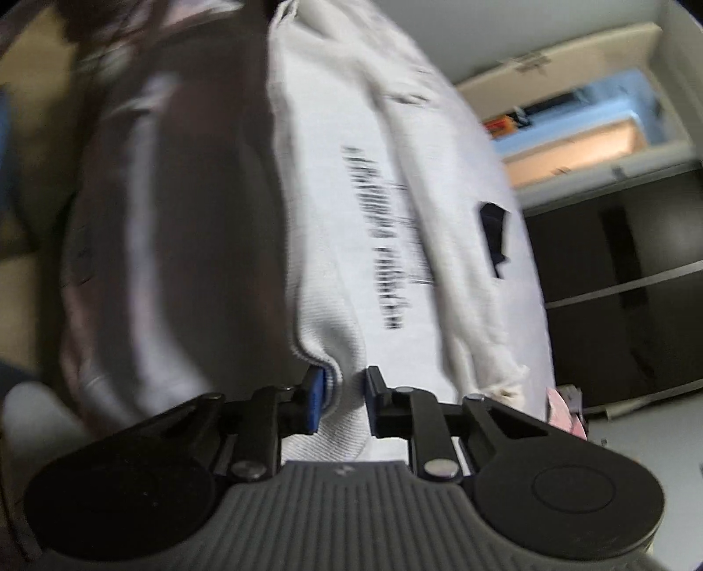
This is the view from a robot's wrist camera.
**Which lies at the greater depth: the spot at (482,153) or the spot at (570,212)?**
The spot at (570,212).

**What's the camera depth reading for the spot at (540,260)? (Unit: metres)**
2.10 meters.

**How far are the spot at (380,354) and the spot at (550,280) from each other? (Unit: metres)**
2.27 meters.

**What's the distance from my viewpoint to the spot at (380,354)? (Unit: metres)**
0.31 meters.

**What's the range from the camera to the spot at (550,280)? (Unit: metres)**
2.04 meters.

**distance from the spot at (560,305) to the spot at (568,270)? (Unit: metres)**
0.26 meters.

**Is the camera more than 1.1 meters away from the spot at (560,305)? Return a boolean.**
True

